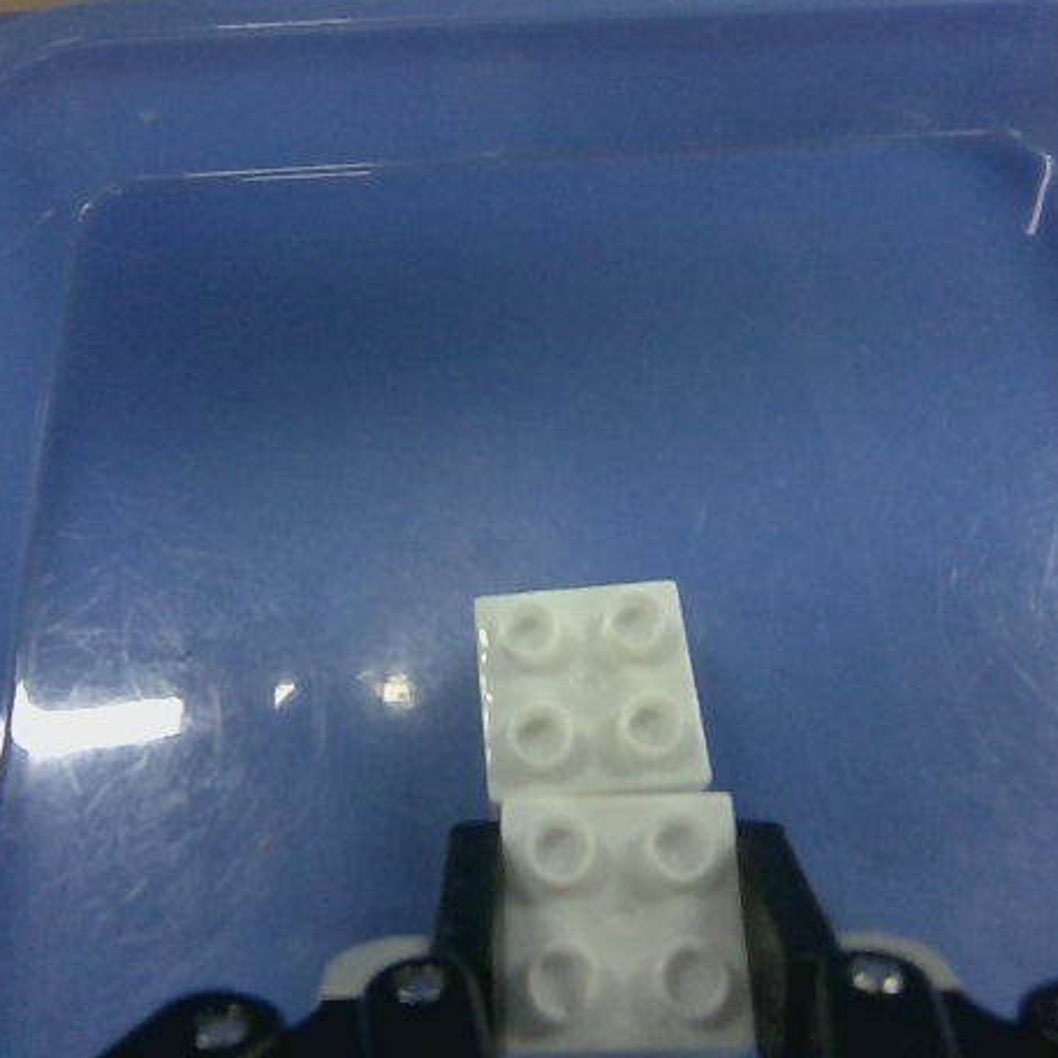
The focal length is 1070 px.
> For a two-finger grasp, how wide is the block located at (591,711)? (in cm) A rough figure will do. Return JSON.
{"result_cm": 3}
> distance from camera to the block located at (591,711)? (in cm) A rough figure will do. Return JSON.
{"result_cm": 16}
